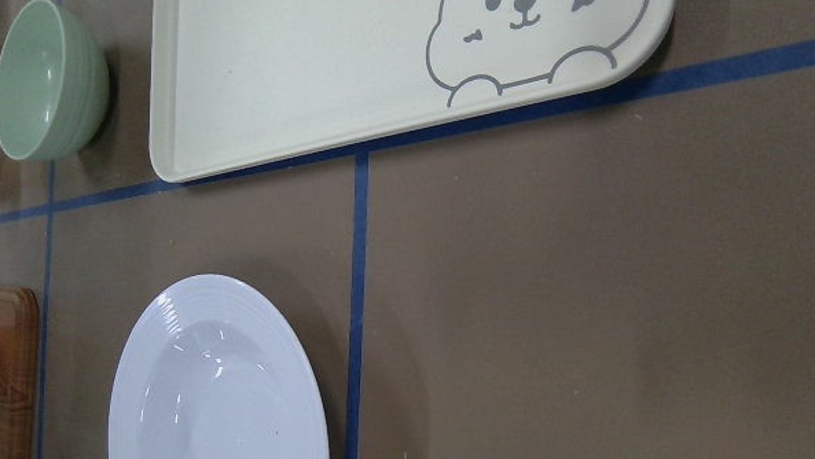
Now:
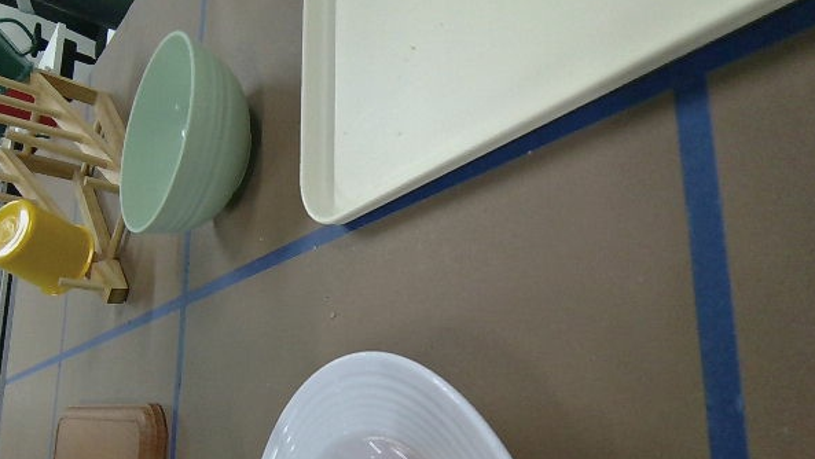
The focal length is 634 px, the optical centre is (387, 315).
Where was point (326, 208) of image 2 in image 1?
[168, 170]
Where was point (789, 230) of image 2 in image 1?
[388, 243]
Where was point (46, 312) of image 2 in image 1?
out of view
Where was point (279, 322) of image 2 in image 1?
[132, 241]
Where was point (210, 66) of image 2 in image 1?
[78, 37]
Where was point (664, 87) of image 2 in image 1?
[352, 154]
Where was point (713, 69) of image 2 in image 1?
[372, 152]
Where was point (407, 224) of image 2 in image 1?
[221, 193]
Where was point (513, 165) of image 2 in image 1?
[282, 173]
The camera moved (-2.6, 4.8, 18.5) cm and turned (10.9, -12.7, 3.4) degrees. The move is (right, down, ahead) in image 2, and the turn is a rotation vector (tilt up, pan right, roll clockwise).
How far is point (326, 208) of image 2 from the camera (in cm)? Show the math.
Match in image 1: (168, 170)
Lens distortion: small
Without the rotation = (168, 170) rotated by (-10.9, 12.7, -3.4) degrees = (316, 306)
Disparity in y = 306 − 208 = 98 px
Pixels from centre = 306 − 315 = -9 px
Depth = (focal length × move down − pixels from centre × move ahead) / disparity = (634 × 4.8 − (-9) × 18.5) / 98 = (3043.2 − (-166.5)) / 98 = 3209.7 / 98 = 32.8 cm
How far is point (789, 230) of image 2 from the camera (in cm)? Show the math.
Match in image 1: (388, 243)
Lens distortion: small
Without the rotation = (388, 243) rotated by (-10.9, 12.7, -3.4) degrees = (530, 360)
Disparity in x = 530 − 789 = -259 px
Pixels from centre = 530 − 387 = 143 px
Depth = (focal length × move right − pixels from centre × move ahead) / disparity = (634 × (-2.6) − 143 × 18.5) / (-259) = (-1648.4 − 2645.5) / (-259) = -4293.9 / (-259) = 16.6 cm
